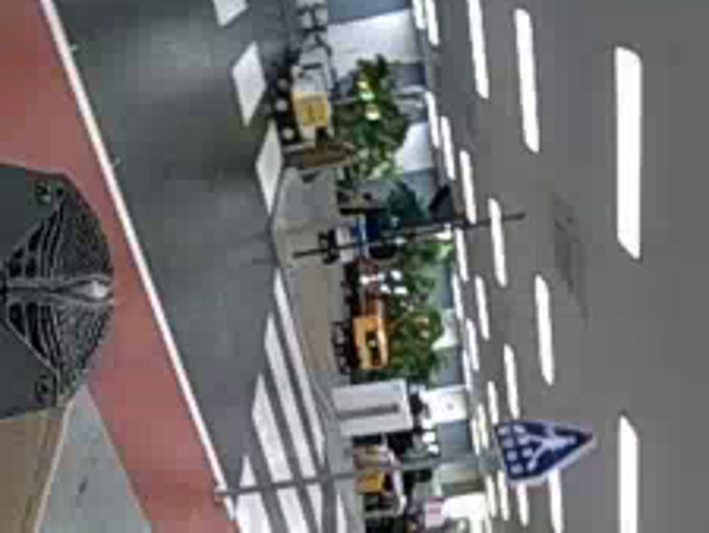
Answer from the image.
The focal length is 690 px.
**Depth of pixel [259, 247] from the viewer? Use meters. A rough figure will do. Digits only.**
6.3

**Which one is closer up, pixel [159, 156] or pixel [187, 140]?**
pixel [159, 156]

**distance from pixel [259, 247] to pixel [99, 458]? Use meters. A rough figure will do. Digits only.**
3.9

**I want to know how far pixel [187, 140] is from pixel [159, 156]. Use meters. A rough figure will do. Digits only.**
0.7

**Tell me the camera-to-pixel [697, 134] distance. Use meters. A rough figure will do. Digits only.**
3.3

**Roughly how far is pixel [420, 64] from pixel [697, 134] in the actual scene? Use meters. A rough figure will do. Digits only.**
10.7

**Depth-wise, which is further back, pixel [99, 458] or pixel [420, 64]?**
pixel [420, 64]

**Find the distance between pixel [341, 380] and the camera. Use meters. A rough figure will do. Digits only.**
9.8

